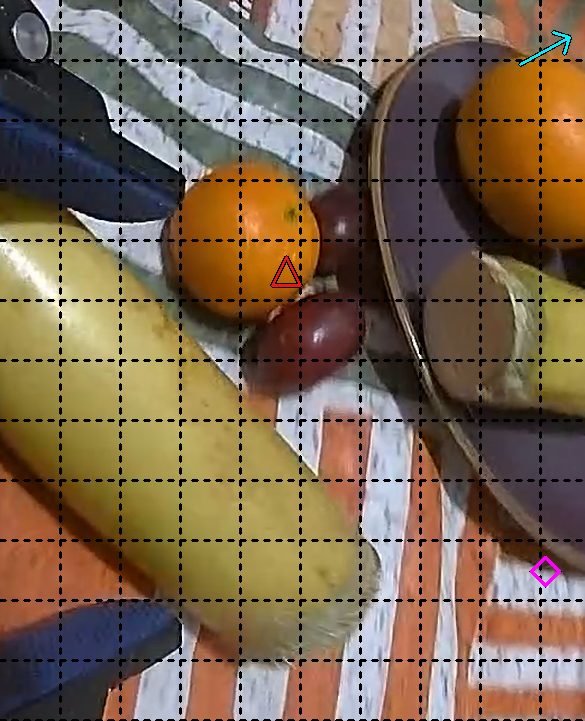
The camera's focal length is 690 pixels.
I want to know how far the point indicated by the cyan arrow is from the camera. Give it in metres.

0.295 m

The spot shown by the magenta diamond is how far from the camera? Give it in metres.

0.189 m

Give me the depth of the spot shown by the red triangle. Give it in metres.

0.147 m

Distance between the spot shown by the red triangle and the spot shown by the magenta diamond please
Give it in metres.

0.118 m

